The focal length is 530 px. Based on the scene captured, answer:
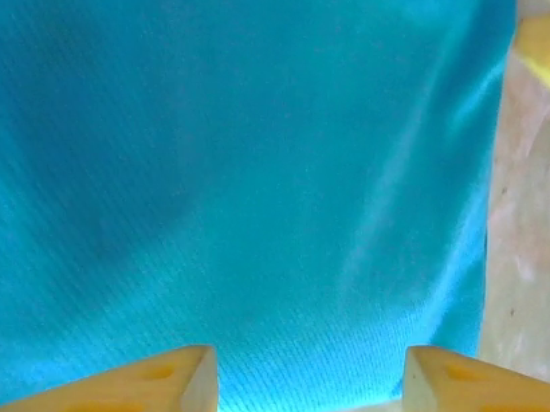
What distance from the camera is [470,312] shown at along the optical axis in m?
0.218

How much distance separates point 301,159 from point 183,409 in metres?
0.098

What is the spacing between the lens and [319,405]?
171mm

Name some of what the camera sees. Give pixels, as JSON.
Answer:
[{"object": "teal t-shirt", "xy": [183, 149]}]

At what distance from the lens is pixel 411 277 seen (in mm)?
187

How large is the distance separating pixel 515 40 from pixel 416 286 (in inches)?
4.60

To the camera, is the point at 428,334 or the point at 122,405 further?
the point at 428,334

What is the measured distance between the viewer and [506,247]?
29.1cm

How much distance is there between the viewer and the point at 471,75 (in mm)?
203

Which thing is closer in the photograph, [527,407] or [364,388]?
[527,407]

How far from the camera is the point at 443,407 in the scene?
70mm

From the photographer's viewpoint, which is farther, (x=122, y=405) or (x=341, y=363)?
(x=341, y=363)

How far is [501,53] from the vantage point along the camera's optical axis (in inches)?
8.17

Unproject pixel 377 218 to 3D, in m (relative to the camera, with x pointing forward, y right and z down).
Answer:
(0.176, 0.035, 0.004)

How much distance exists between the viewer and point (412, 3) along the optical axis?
0.182m

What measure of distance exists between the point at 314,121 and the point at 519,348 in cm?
22.5

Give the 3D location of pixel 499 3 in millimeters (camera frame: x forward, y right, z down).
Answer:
(207, 92, -83)

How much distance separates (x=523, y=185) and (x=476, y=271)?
10.4 cm
